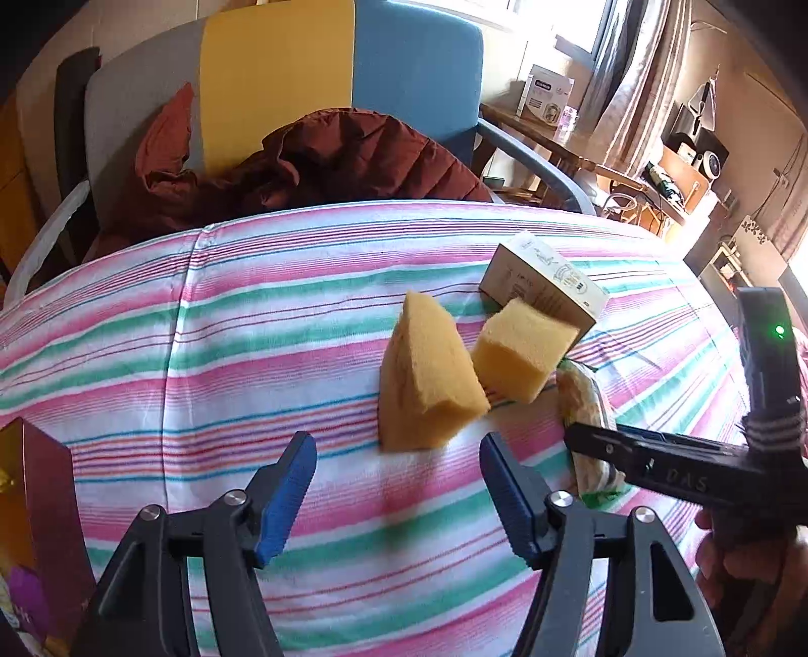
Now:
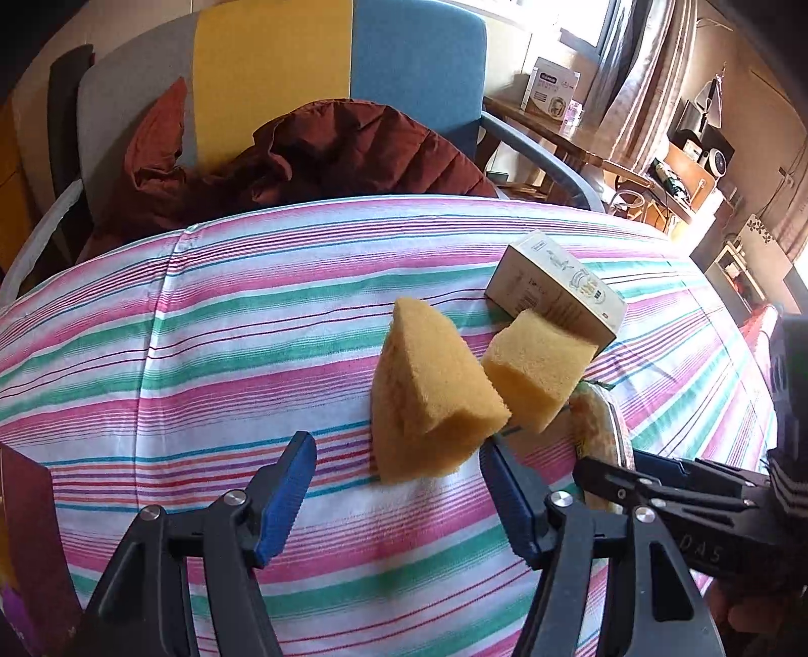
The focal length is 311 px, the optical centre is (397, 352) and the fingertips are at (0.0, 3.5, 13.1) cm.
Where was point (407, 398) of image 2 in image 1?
[407, 382]
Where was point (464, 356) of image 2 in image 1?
[457, 347]
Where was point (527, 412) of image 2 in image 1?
[517, 384]
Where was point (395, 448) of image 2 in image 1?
[398, 421]
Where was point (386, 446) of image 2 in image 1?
[390, 418]
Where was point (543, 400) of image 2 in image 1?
[531, 372]
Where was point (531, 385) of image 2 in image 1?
[519, 360]
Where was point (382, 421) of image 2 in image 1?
[388, 396]
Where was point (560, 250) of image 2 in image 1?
[546, 248]
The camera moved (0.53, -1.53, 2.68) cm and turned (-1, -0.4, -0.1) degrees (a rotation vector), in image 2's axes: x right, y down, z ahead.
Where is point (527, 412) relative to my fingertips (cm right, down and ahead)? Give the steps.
Match in image 1: (517, 384)
Lens distortion: small
With the camera's turn undone = (517, 384) rotated by (1, 0.4, 0.1) degrees = (519, 379)
Parallax in y = 379 − 412 = -33 px
Pixels from centre = 379 − 352 = 27 px
Depth = (focal length × move down − pixels from centre × move ahead) ÷ parallax = (311 × (-1.53) − 27 × 2.68) ÷ (-33) = (-475.83 − 72.36) ÷ (-33) = -548.19 ÷ (-33) = 16.6 cm
Right of the camera ≈ 7.5 cm
Down from the camera ≈ 3.4 cm
From the fingertips = (right, down, depth) − fingertips = (7.5, 3.4, 16.6) − (0.0, 3.5, 13.1) = (7.5, -0.1, 3.5) cm
Between the fingers? no
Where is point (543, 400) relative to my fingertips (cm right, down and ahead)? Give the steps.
Match in image 1: (531, 372)
Lens distortion: small
With the camera's turn undone = (531, 372) rotated by (1, 0.4, 0.1) degrees = (533, 367)
Parallax in y = 367 − 400 = -33 px
Pixels from centre = 367 − 352 = 15 px
Depth = (focal length × move down − pixels from centre × move ahead) ÷ parallax = (311 × (-1.53) − 15 × 2.68) ÷ (-33) = (-475.83 − 40.2) ÷ (-33) = -516.03 ÷ (-33) = 15.6 cm
Right of the camera ≈ 8.0 cm
Down from the camera ≈ 2.6 cm
From the fingertips = (right, down, depth) − fingertips = (8.0, 2.6, 15.6) − (0.0, 3.5, 13.1) = (8.0, -0.9, 2.5) cm
Between the fingers? no
